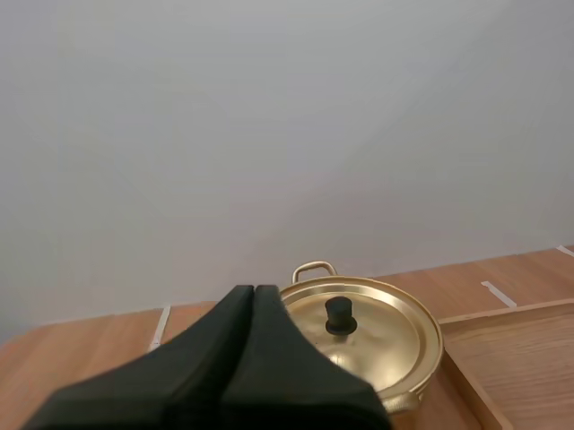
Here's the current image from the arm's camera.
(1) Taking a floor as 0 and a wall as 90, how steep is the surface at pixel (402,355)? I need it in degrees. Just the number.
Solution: 7
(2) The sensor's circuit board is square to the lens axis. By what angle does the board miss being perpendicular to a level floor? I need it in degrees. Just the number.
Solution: 21
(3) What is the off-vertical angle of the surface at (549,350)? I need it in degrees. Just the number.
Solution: 89
